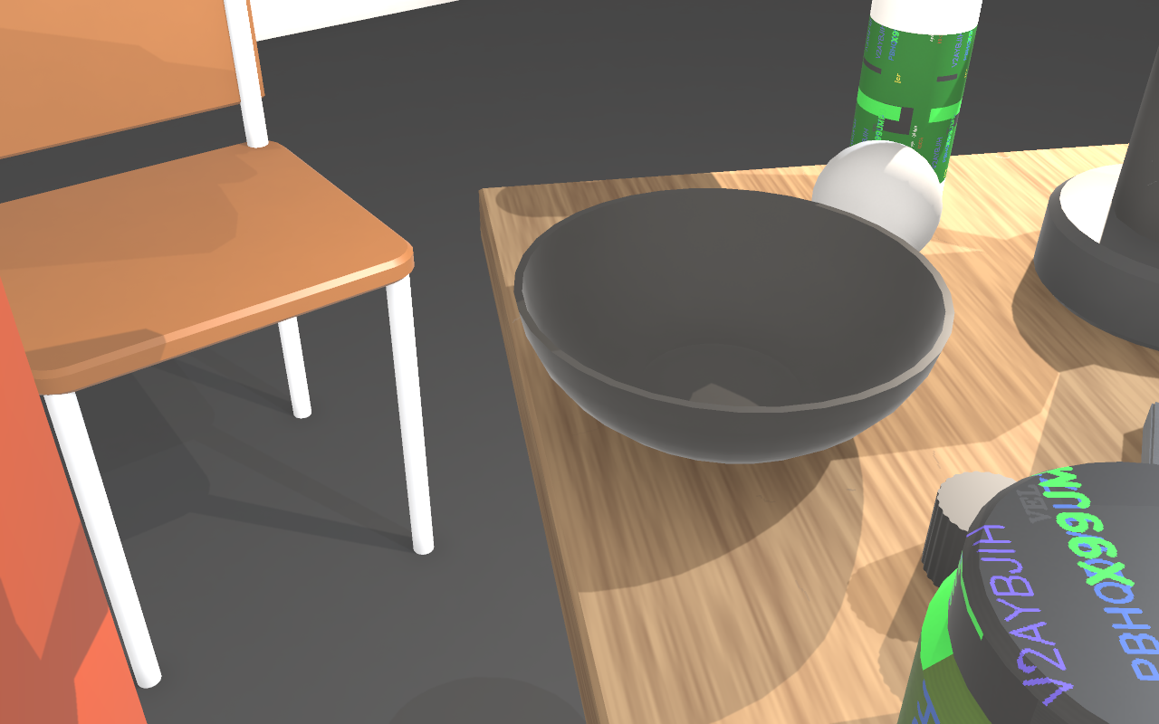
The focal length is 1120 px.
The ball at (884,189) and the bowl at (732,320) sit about 9 cm from each other.
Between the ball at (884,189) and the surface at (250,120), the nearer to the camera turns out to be the ball at (884,189).
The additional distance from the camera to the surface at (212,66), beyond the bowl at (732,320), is 98 cm.
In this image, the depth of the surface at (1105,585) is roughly 16 cm.
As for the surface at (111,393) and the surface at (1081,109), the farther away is the surface at (1081,109).
